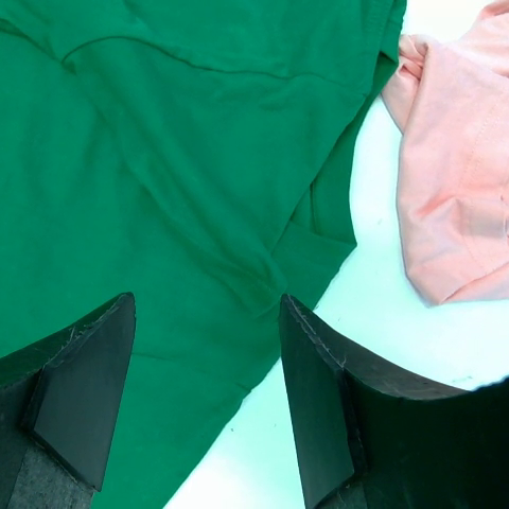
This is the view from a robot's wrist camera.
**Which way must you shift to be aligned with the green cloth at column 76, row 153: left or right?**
Left

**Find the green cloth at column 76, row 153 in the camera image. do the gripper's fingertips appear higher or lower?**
Lower

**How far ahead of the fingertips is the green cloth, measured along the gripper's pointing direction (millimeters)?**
129mm

